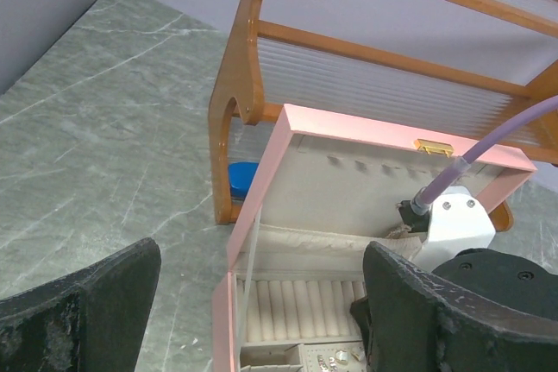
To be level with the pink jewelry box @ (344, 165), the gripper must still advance 13 centimeters.
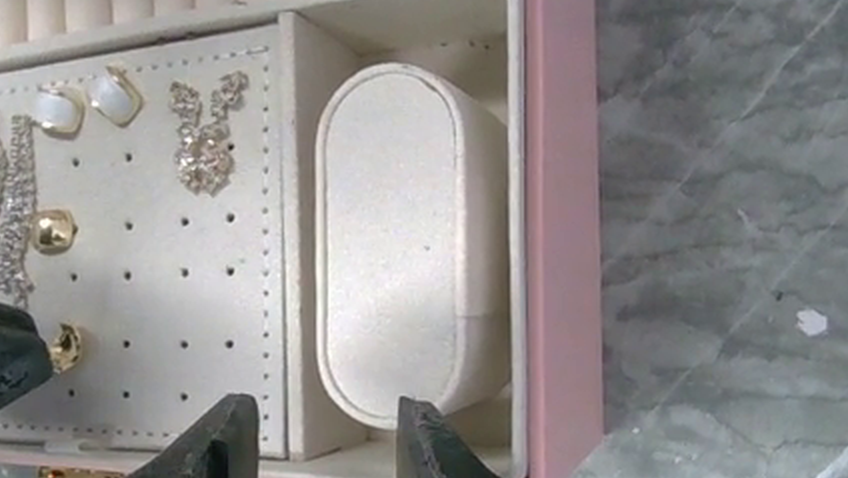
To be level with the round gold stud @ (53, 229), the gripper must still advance 7 centimeters.
